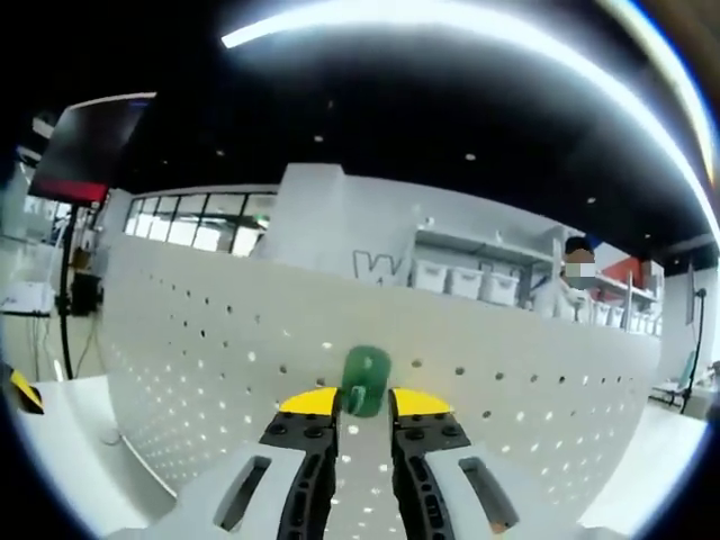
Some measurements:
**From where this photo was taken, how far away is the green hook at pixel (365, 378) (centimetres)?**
12 centimetres

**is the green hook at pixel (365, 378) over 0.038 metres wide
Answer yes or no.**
no

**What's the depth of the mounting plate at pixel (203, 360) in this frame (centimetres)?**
15 centimetres

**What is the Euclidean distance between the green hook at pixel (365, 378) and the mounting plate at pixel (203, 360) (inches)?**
5 inches

